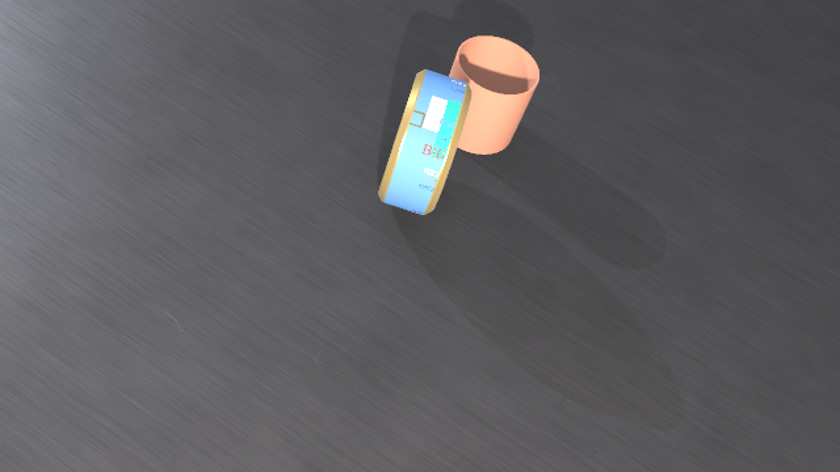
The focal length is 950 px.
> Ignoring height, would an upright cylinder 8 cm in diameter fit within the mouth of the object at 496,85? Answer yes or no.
No
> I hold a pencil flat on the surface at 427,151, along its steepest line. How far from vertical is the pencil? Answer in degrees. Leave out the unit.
39
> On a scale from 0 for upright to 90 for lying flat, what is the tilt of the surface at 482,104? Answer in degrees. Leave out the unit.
0
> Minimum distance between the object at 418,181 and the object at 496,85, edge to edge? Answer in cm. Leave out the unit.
1
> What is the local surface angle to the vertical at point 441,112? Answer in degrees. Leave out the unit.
72
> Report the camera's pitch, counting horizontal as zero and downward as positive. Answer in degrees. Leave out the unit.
49
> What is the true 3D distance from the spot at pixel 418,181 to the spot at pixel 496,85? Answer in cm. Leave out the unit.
15
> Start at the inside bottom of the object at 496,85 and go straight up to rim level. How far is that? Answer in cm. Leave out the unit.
5
